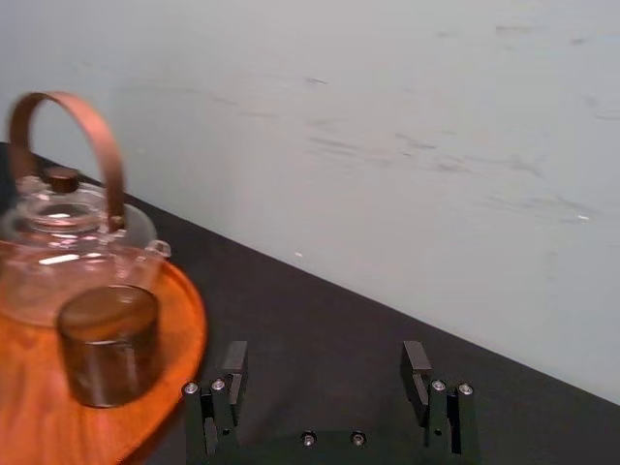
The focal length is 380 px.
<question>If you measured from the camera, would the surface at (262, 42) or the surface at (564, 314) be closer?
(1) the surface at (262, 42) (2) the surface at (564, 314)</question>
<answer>2</answer>
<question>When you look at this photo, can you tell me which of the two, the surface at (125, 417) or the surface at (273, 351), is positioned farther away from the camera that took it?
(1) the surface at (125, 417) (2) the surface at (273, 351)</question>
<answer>2</answer>
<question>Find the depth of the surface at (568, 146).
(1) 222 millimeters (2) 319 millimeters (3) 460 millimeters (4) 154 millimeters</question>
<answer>2</answer>
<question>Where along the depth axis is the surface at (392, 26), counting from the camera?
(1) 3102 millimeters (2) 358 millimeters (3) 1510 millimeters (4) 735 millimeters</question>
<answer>2</answer>
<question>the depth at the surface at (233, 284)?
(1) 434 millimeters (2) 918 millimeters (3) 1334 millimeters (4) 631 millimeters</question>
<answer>1</answer>
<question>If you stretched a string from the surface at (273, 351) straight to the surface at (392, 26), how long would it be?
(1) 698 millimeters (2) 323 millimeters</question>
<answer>2</answer>
